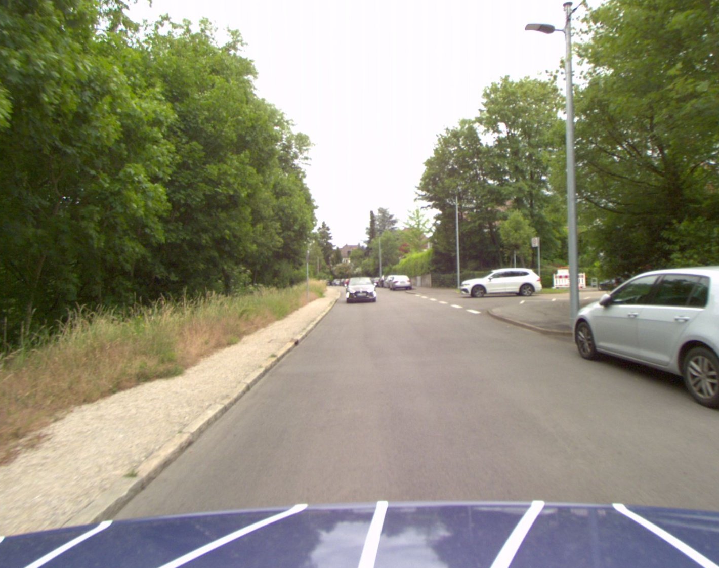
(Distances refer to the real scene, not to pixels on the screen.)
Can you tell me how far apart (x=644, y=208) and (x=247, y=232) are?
12.9 metres

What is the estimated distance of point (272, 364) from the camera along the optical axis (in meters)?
8.37

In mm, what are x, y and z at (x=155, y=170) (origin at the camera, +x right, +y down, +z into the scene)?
(-4512, -2540, 10474)

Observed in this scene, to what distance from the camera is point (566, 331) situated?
10587 mm

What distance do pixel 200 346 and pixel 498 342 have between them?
6260 millimetres

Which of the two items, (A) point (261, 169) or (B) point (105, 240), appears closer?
(B) point (105, 240)

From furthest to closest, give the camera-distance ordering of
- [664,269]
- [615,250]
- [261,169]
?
[261,169]
[615,250]
[664,269]

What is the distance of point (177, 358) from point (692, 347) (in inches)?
295

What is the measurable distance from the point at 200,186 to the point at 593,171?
462 inches

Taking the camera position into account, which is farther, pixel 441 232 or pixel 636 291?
pixel 441 232

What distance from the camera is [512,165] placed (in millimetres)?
36799

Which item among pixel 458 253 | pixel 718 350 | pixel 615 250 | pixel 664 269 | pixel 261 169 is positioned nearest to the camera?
pixel 718 350

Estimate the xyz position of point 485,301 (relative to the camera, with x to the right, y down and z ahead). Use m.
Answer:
(6.57, 0.90, 23.36)

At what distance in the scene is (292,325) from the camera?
1474 centimetres

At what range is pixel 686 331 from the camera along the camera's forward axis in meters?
4.83

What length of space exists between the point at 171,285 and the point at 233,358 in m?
7.43

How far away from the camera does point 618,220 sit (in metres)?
14.7

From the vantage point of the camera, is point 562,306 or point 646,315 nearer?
point 646,315

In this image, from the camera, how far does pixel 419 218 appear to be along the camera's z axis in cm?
7365

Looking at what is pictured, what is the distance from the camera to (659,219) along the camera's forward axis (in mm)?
12512

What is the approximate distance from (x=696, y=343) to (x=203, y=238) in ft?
43.1

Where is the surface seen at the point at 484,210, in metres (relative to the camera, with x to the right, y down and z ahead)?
(10.63, -6.15, 37.93)

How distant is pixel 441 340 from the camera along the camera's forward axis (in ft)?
35.3
